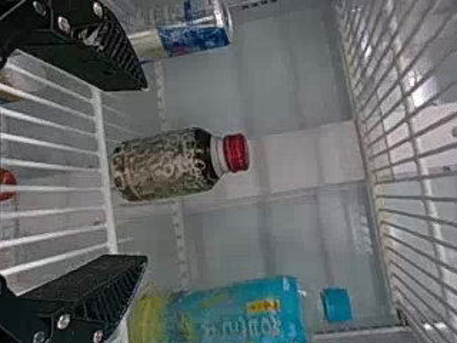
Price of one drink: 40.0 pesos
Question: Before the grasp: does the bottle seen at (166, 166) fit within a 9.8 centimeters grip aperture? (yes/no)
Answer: yes

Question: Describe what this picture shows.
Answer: A gripper's black jaws are open near a dark bottle with a red cap, with a blue bottle and a can also lying in a container with white wire sides.

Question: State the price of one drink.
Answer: One drink costs 40.0 pesos.

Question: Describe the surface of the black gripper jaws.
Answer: Ridged

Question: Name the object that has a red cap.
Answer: A dark bottle

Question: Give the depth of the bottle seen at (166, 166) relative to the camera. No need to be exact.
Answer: The bottle seen at (166, 166) sits 29 centimeters from the camera.

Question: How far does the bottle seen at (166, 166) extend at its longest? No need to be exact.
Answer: The object referred to as the bottle seen at (166, 166) is roughly 13 centimeters long.

